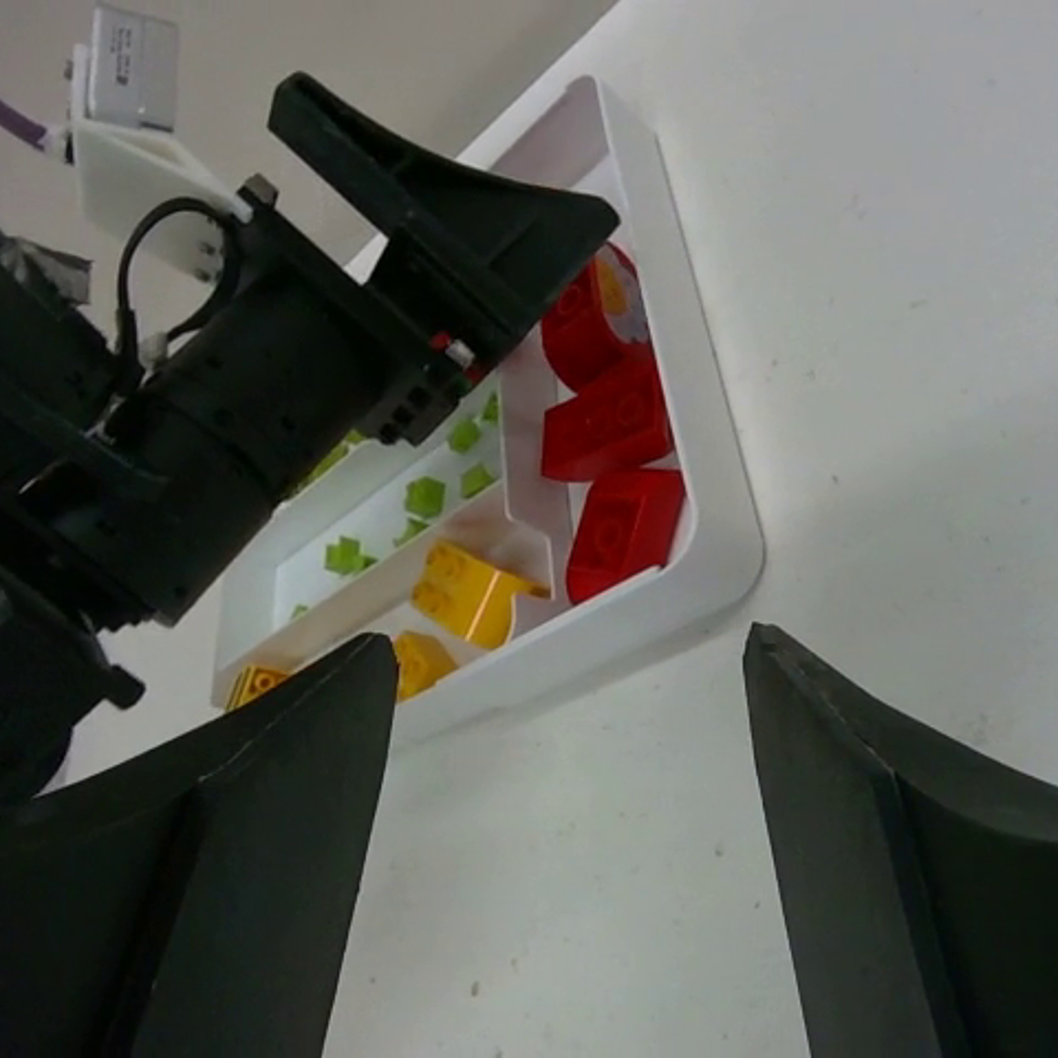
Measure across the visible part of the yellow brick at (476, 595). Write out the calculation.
Physical size ≈ 3.0 cm
Edges: (458, 633), (491, 566)
Size in pixels = √((491 − 458)² + (633 − 566)²) = 75 px
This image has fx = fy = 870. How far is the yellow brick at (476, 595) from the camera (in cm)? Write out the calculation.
Depth = focal length × physical size / size in pixels = 870 × 3.0 / 75 = 34.8 cm
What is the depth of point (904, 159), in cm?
32.0
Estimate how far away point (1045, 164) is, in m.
0.280
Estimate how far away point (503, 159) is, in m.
0.440
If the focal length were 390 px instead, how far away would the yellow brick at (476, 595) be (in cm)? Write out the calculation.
Depth = focal length × physical size / size in pixels = 390 × 3.0 / 75 = 15.6 cm
